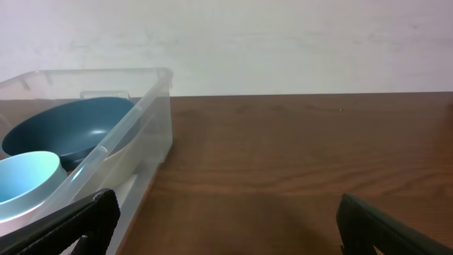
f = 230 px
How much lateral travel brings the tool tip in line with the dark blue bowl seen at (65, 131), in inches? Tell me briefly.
10.3 in left.

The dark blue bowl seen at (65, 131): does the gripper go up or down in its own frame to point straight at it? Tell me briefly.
Move down.

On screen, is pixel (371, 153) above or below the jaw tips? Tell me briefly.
In the shot, pixel (371, 153) is above the jaw tips.

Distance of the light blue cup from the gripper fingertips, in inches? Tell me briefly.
The light blue cup is 9.5 in away.

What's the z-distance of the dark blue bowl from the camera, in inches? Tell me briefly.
I'd estimate 14.6 in.

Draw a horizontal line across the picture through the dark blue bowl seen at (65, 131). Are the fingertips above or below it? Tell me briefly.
In the picture, the fingertips are below the dark blue bowl seen at (65, 131).

